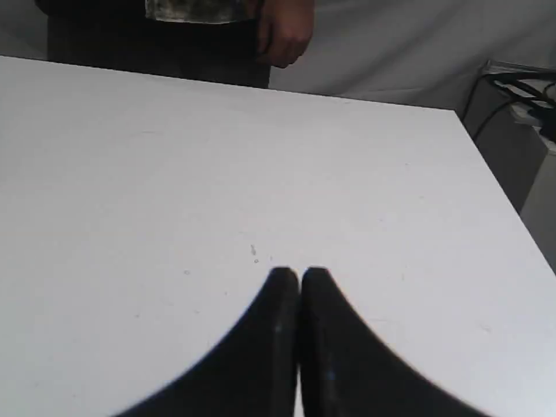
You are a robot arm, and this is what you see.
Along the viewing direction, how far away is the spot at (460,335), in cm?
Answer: 30.1 cm
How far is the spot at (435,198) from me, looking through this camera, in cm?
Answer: 42.0 cm
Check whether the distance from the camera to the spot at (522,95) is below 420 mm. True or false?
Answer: False
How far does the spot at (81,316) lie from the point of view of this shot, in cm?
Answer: 28.2 cm
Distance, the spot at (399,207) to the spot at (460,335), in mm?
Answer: 127 mm
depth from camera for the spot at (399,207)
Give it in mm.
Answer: 404 mm
